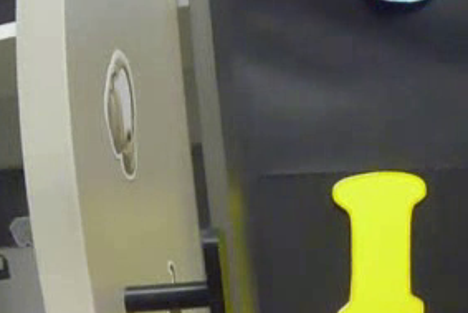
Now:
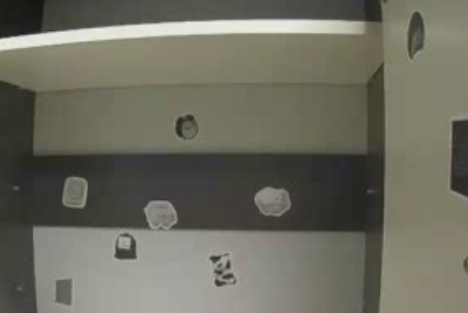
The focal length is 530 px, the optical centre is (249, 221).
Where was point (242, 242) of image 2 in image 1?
hidden
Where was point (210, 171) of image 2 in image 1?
hidden
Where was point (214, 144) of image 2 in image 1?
hidden
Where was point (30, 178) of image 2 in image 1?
out of view
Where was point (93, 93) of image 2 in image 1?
out of view
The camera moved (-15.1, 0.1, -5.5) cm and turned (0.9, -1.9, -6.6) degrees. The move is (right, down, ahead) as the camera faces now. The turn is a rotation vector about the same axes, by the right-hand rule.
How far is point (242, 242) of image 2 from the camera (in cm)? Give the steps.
Same point in image 1: hidden, so can't triangulate
Depth ~ 72.2 cm
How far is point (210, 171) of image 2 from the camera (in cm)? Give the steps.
Same point in image 1: hidden, so can't triangulate
Depth ~ 71.5 cm
